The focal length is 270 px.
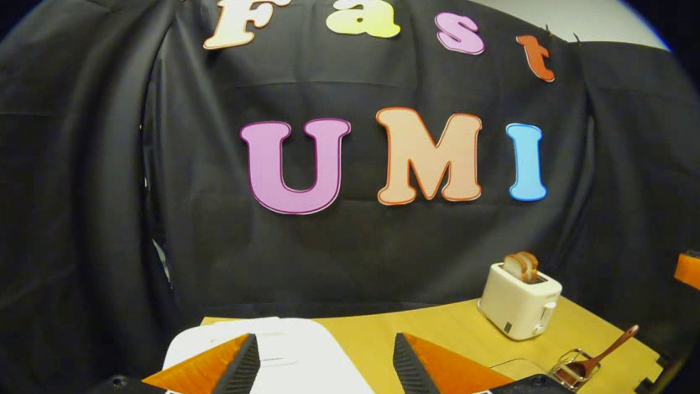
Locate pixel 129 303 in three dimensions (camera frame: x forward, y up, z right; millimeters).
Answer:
(466, -301, -573)

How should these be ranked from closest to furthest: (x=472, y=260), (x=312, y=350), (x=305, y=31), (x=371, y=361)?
(x=312, y=350), (x=371, y=361), (x=305, y=31), (x=472, y=260)

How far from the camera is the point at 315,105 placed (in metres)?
0.68

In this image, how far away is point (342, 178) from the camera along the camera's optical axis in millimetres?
708

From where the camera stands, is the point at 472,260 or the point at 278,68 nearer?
the point at 278,68

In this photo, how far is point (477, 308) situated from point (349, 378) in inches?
23.01

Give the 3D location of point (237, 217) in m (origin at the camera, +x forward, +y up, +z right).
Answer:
(0.685, -0.059, -0.306)

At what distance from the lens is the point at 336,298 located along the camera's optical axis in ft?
2.47

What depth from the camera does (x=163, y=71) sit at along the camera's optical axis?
1.834 feet

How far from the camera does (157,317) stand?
0.54 m

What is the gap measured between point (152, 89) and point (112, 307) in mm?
689

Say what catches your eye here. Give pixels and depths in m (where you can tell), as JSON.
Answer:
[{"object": "white toaster", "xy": [519, 300], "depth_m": 0.478}, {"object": "wire chopstick holder", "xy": [566, 370]}, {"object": "white rice cooker", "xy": [295, 386]}, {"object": "wooden table", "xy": [438, 326], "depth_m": 0.582}, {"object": "wooden spoon", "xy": [623, 339]}]

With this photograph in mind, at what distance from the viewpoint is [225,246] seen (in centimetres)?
67.5

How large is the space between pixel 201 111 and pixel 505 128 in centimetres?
91.3

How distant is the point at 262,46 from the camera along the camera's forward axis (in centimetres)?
65.0

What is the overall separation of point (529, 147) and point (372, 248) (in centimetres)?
62.5

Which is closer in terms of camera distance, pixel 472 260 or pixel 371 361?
pixel 371 361

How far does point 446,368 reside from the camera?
8.9 centimetres
